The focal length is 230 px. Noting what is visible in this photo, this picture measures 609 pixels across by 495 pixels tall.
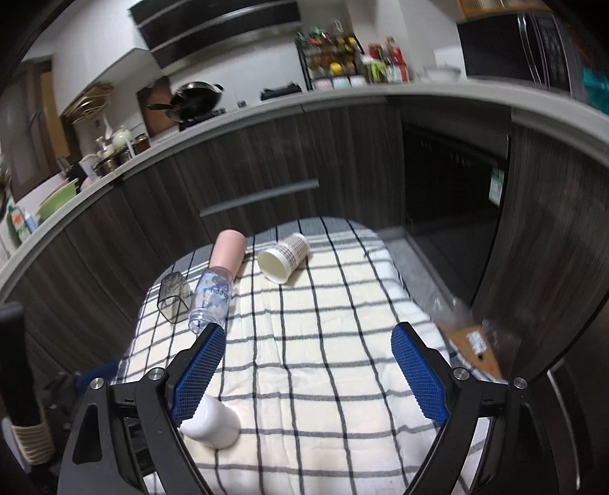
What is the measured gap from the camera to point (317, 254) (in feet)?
1.583

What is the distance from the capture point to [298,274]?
450mm

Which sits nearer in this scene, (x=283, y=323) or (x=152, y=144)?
(x=283, y=323)

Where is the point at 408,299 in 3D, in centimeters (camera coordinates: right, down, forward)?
(16.1, 6.1, 34.7)

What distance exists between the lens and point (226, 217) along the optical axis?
1.049m

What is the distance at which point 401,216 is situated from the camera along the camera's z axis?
1.109 metres

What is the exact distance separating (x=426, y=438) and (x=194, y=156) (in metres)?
1.116

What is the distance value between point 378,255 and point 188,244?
102.4 cm

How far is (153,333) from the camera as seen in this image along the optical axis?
0.390m

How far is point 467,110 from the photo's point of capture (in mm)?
396

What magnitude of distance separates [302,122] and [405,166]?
479 mm

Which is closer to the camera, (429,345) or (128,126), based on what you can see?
(429,345)

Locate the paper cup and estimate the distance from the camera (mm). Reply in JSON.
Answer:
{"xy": [283, 257], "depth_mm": 407}

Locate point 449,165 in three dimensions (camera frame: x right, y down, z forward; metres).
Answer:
(0.433, -0.295, 0.580)

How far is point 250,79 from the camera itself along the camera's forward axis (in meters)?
1.070

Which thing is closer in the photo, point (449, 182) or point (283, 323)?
point (283, 323)

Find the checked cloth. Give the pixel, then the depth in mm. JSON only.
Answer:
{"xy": [342, 342], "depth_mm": 314}

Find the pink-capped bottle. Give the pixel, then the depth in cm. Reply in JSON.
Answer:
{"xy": [216, 286], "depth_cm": 38.0}

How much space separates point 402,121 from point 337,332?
0.879 m

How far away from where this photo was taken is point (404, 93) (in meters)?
0.655
